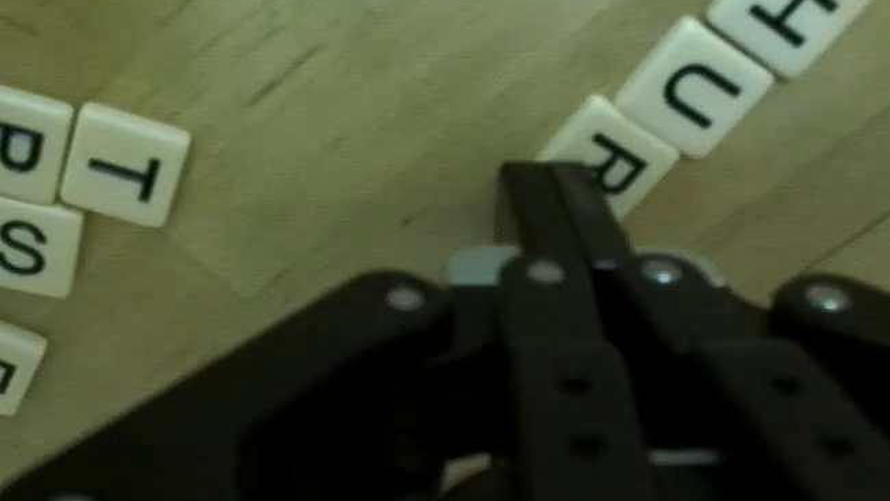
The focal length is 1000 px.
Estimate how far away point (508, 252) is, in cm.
14.4
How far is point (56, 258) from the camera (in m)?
0.177
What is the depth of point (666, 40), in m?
0.162
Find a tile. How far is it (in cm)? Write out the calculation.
Pixel: (694, 88)
Edges: (657, 135), (729, 45)
Size in the image = sqrt((729 - 657)^2 + (135 - 45)^2) = 115 px
Actual size: about 1.8 cm
Depth = focal length * actual size / size in the image = 1000 * 1.8 / 115 = 15.7 cm
